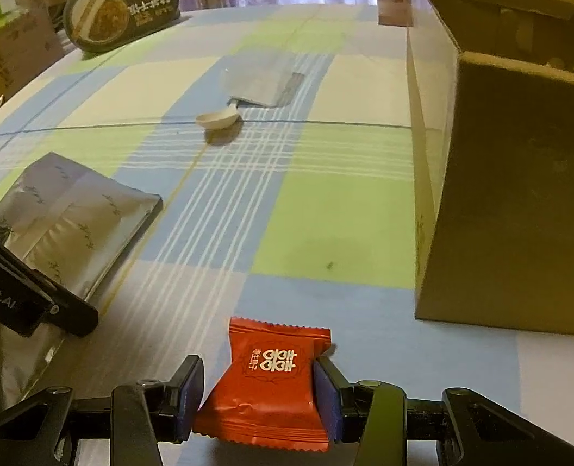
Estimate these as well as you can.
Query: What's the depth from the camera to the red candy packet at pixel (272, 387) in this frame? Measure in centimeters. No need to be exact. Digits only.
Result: 13
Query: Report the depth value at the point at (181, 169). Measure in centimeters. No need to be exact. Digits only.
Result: 31
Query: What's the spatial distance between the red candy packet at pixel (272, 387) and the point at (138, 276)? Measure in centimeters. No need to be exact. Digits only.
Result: 13
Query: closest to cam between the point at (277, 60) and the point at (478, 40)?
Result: point at (478, 40)
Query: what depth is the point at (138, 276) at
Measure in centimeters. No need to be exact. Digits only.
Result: 23
